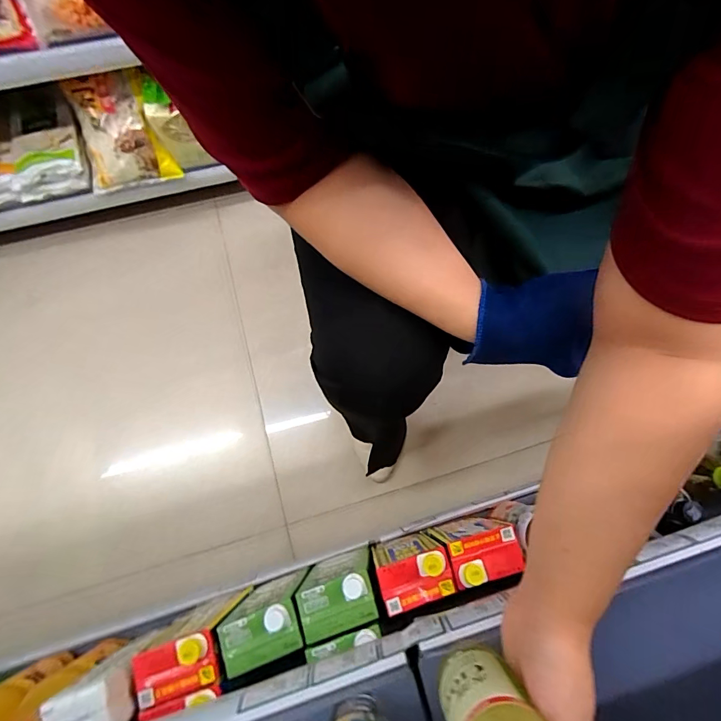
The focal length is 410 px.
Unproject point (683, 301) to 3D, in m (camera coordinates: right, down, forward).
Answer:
(0.183, -0.033, 0.219)

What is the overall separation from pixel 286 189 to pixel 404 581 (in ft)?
1.519

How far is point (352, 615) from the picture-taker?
497 mm

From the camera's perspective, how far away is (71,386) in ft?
3.777

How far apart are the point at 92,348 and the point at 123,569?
1.965 feet

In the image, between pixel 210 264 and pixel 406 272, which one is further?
pixel 210 264

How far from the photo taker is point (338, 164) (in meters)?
0.321

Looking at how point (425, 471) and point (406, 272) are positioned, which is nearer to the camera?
point (406, 272)

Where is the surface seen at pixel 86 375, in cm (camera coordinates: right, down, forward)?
(-74.0, 4.2, 115.8)

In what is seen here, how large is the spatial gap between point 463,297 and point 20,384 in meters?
1.244

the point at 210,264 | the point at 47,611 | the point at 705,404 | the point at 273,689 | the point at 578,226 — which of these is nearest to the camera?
the point at 705,404

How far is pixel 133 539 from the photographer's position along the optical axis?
0.862 meters

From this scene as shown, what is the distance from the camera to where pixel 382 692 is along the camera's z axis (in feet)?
1.126

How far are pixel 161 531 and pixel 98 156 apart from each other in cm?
78.1

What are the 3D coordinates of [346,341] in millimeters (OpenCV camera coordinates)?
(-13, -19, 405)

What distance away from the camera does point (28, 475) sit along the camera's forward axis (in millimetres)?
1129

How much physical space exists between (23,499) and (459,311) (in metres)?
1.300

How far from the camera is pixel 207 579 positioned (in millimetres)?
756

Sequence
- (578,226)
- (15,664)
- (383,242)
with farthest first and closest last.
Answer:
(15,664)
(578,226)
(383,242)

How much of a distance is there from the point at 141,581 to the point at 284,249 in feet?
2.442

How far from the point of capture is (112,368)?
1160mm

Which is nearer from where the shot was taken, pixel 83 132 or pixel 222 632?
pixel 222 632

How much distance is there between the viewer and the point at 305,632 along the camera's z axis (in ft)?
1.601
